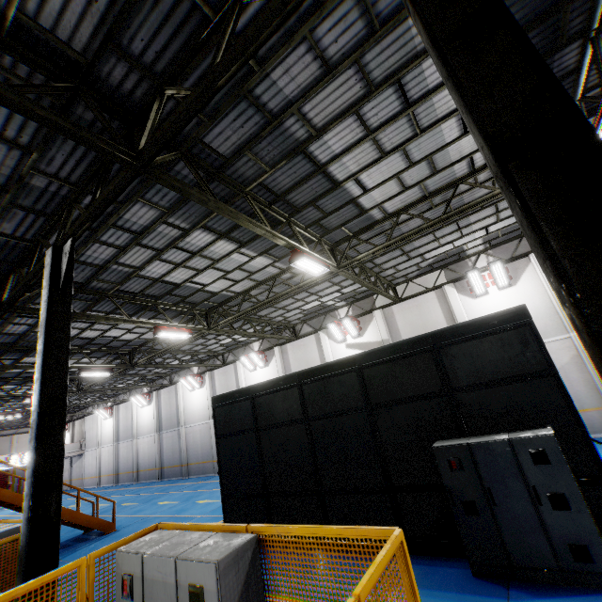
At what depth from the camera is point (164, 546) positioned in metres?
3.82

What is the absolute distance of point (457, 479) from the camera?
19.2 ft

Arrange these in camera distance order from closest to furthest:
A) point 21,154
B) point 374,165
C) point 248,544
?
point 248,544 < point 21,154 < point 374,165

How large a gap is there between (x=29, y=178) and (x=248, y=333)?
40.2 ft

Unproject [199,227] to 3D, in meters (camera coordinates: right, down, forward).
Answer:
(-3.04, -2.22, 9.04)

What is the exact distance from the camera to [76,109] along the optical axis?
5355 mm

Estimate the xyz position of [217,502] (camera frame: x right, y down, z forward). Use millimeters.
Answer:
(-4135, 10023, 14953)

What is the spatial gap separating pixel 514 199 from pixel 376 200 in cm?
835

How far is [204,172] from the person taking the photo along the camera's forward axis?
703cm

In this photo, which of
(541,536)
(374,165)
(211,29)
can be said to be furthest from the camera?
(374,165)

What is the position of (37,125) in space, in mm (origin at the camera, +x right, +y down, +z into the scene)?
(-4794, -3187, 5469)

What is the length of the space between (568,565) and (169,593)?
6019mm

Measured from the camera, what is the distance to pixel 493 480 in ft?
18.2

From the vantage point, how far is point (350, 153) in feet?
25.1

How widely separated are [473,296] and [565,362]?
4575 millimetres

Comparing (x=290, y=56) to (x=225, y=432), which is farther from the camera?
(x=225, y=432)

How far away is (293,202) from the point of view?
29.5 feet

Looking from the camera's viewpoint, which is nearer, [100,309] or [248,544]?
[248,544]

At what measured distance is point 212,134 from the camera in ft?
20.8

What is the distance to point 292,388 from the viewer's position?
30.3 ft

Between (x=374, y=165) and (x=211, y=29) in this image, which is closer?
(x=211, y=29)

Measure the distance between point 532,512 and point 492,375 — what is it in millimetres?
2376

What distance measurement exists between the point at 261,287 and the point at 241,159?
25.3ft
